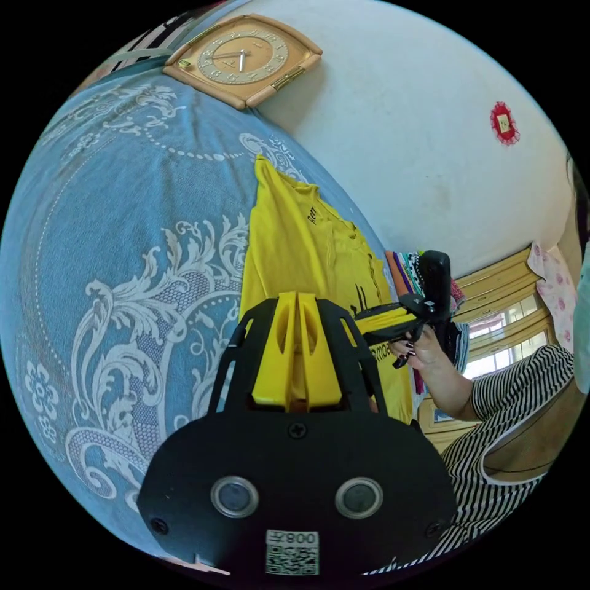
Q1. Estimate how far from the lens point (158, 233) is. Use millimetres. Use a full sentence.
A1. The range from the camera to point (158, 233) is 182 mm.

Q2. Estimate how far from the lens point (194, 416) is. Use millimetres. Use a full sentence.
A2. The range from the camera to point (194, 416) is 151 mm.

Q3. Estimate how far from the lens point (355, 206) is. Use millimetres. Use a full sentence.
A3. The range from the camera to point (355, 206) is 1036 mm.

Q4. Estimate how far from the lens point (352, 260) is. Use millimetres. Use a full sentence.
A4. The range from the camera to point (352, 260) is 638 mm.

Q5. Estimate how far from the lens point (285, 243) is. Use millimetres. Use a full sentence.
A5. The range from the camera to point (285, 243) is 354 mm.

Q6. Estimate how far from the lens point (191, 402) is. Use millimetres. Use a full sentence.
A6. The range from the camera to point (191, 402) is 157 mm.

